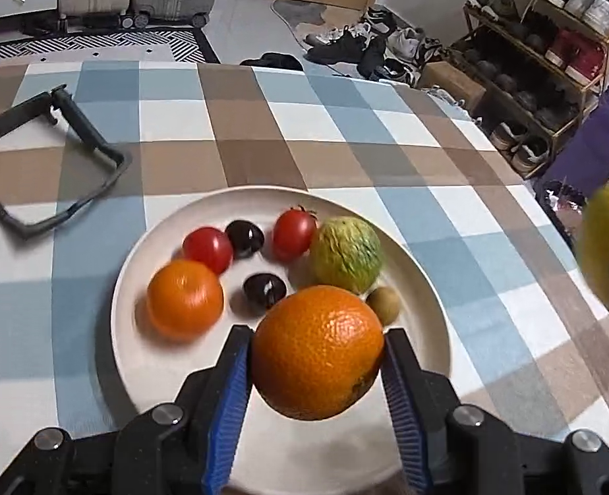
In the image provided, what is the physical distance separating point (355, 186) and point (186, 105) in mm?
205

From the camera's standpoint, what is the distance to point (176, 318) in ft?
0.741

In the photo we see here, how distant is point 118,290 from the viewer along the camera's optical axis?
227 mm

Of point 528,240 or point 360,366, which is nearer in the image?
point 360,366

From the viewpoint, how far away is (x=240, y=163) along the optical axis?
1.233 ft

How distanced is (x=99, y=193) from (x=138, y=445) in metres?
0.260

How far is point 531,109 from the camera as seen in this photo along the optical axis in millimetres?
1502

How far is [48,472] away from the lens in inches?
2.25

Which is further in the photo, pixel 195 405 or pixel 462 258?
pixel 462 258

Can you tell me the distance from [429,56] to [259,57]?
0.993 m

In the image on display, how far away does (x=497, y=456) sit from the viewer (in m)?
0.062

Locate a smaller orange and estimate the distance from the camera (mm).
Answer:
(186, 298), 228 mm

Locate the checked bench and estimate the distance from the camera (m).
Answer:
[0, 321], 0.213 m

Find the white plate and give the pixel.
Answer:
(132, 347)

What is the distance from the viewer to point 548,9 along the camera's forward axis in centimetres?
135.9

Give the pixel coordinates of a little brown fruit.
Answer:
(385, 304)

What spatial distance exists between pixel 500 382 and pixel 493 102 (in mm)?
1778

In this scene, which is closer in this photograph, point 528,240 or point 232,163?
point 232,163

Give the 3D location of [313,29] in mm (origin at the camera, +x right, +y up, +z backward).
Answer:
(42, 1201, -2018)

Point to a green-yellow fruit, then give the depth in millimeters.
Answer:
[347,255], 277 millimeters

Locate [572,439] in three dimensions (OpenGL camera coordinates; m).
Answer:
(0.055, -0.040, -0.063)

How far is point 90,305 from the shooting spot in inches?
9.71
